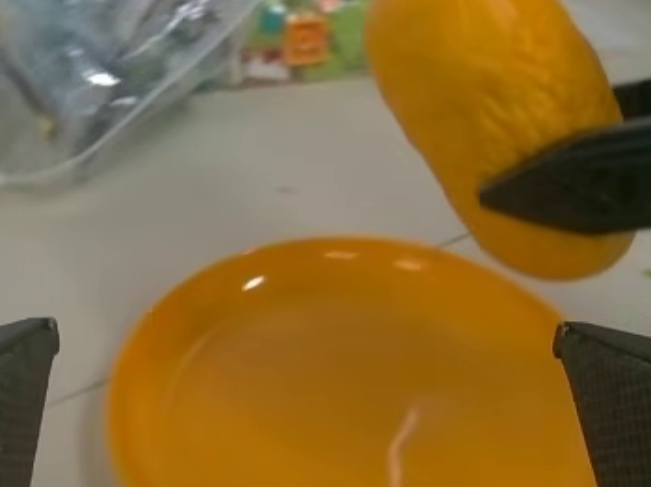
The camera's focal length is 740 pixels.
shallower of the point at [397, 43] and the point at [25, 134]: the point at [397, 43]
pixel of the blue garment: no blue garment in view
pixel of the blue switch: not in this picture
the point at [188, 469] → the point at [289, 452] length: 1.6 inches
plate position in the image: [354, 432]
